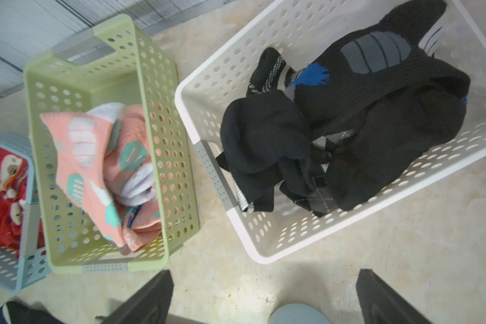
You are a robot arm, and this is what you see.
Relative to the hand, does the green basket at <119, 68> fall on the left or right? The green basket at <119, 68>? left.
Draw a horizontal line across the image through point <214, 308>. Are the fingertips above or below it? In the image, the fingertips are above point <214, 308>.
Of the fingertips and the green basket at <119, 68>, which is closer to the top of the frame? The green basket at <119, 68> is nearer the top of the frame than the fingertips.
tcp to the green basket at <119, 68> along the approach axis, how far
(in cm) About 27.9 cm, forward only.
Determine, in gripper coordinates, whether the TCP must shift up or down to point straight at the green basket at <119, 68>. Go up.
